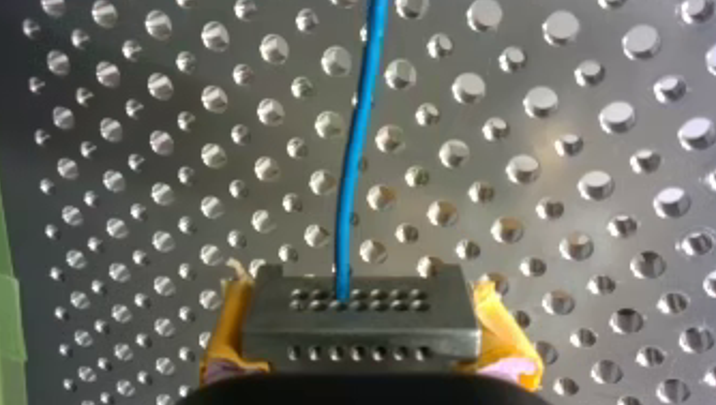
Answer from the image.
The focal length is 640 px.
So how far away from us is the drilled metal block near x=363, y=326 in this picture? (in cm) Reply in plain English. The distance between the camera and the drilled metal block near x=363, y=326 comes out to 10.7 cm.
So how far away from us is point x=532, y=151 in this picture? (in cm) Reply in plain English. The distance between the camera and point x=532, y=151 comes out to 18.5 cm.
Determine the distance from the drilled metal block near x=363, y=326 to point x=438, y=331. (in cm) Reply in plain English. The direct distance between the drilled metal block near x=363, y=326 and point x=438, y=331 works out to 1.2 cm.
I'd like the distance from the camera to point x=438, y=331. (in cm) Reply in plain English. From where the picture was taken, point x=438, y=331 is about 10.7 cm away.
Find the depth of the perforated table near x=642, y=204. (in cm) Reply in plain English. The distance from the camera to the perforated table near x=642, y=204 is 18.1 cm.
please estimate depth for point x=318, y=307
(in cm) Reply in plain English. The depth of point x=318, y=307 is 11.3 cm.
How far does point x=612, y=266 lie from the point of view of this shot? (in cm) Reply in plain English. Measured from the camera, point x=612, y=266 is 19.1 cm away.
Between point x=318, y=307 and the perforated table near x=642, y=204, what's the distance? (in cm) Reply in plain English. The Euclidean distance from point x=318, y=307 to the perforated table near x=642, y=204 measures 11.1 cm.
